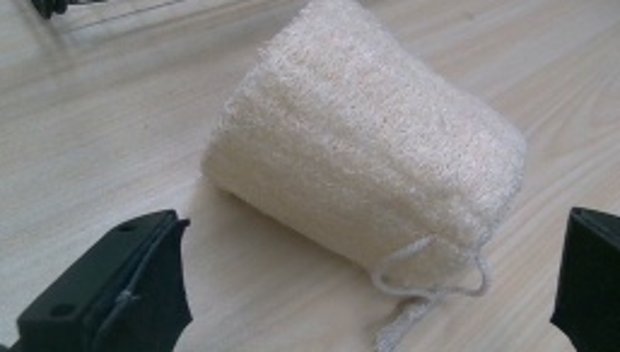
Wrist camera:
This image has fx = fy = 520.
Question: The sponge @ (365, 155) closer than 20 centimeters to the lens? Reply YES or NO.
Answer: YES.

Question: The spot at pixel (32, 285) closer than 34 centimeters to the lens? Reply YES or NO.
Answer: YES.

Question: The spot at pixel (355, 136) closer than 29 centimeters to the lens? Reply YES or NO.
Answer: YES.

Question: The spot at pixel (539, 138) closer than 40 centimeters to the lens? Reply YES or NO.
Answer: YES.

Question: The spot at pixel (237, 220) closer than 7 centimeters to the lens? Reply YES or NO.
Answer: NO.

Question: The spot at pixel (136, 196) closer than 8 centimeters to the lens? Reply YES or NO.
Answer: NO.

